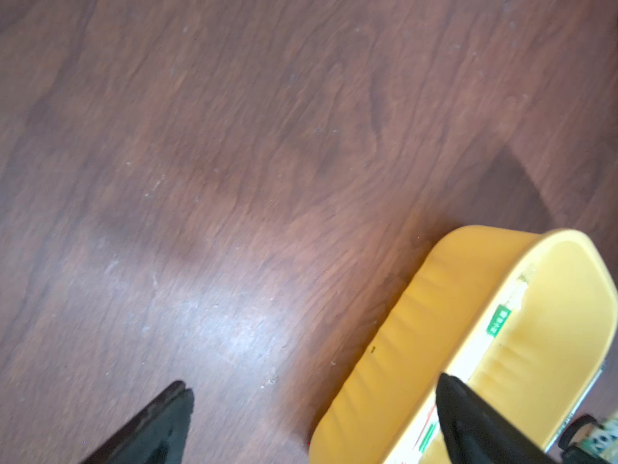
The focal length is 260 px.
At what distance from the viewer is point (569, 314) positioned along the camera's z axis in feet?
0.71

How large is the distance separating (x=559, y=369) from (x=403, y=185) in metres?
0.23

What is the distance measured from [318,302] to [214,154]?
0.10 metres

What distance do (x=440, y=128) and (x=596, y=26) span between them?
6.17 inches

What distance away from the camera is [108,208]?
11.9 cm

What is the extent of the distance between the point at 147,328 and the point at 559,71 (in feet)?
1.05

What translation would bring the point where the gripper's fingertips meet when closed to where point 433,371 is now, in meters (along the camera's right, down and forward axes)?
(0.066, 0.021, 0.047)

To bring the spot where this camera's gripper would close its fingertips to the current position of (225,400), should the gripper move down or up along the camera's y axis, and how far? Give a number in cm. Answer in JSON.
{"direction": "down", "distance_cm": 4.7}

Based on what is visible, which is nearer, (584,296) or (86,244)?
(86,244)

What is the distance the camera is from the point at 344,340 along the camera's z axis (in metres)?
0.18

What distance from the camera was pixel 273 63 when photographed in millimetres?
126

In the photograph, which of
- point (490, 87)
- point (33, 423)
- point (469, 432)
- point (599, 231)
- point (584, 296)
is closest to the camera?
point (469, 432)

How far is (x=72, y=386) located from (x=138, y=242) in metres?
0.08

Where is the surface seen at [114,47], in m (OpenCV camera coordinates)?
(-0.077, -0.068, 0.106)

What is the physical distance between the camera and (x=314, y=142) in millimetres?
142

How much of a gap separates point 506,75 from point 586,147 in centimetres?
12.5

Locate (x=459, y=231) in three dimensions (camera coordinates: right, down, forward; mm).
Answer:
(107, -1, 179)

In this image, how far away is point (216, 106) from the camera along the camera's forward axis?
0.12 m

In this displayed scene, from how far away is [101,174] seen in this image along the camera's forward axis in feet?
0.38

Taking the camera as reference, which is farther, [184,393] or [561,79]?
[561,79]

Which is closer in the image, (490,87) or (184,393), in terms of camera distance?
(184,393)

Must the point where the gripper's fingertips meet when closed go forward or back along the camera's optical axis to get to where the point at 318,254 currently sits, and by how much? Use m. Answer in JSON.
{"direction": "forward", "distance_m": 0.065}

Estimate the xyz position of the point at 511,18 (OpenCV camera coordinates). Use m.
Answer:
(0.131, -0.129, 0.163)

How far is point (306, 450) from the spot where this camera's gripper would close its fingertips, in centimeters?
14.8

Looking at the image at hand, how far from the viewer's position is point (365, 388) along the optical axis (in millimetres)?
171

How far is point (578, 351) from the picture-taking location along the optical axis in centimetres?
22.0

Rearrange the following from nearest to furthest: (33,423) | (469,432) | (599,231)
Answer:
(469,432) < (33,423) < (599,231)
